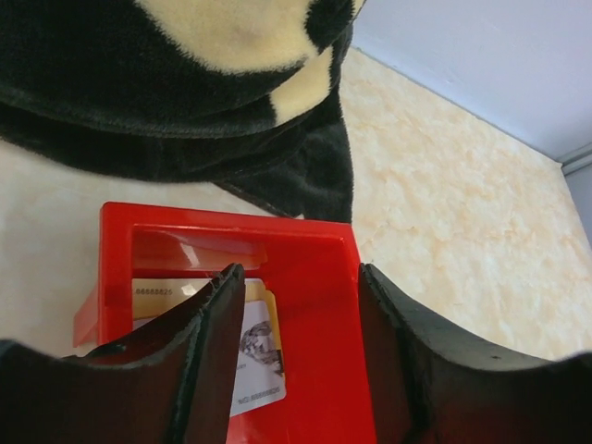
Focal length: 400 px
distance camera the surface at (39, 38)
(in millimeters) 132 mm.
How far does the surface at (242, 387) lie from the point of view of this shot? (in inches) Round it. 8 in.
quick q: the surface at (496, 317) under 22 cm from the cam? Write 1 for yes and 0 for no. 0
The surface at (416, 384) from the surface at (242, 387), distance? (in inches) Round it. 6 in.
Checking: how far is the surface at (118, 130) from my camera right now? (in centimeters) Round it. 17 cm.
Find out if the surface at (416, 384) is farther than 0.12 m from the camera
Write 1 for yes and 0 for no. 0
